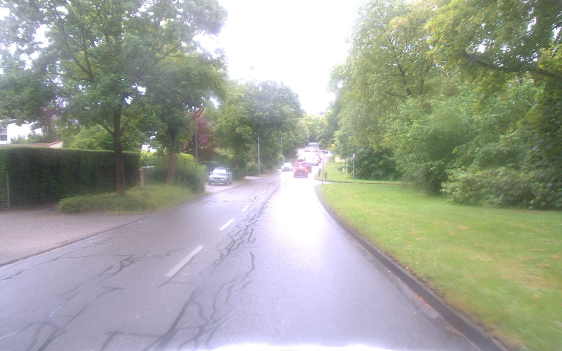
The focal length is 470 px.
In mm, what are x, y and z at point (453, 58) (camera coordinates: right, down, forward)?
(5825, -3793, 16395)

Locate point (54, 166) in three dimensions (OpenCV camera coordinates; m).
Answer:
(-10.44, -0.25, 21.40)

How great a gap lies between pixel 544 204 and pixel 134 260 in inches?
540

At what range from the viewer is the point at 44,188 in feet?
67.6

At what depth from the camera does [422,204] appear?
779 inches

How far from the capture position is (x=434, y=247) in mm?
8687

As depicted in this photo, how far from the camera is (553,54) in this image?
17.5m

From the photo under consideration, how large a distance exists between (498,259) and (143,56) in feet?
38.4

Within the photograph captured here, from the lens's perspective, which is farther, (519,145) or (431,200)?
(431,200)

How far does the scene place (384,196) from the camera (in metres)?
25.6

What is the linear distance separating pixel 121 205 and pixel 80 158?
18.8 feet

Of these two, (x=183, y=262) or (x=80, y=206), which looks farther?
(x=80, y=206)

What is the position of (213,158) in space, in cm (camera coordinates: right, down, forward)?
(-938, -177, 6165)

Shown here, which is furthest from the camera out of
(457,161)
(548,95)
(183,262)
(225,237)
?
(457,161)

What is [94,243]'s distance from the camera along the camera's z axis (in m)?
11.3

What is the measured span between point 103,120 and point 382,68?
2288cm

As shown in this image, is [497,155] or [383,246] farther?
[497,155]

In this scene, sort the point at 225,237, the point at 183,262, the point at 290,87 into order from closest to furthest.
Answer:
the point at 183,262, the point at 225,237, the point at 290,87

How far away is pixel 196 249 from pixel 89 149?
22.6m

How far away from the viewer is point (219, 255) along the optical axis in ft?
29.4

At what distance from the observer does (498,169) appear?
18215 mm

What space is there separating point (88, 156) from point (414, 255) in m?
20.8

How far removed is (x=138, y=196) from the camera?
2109cm
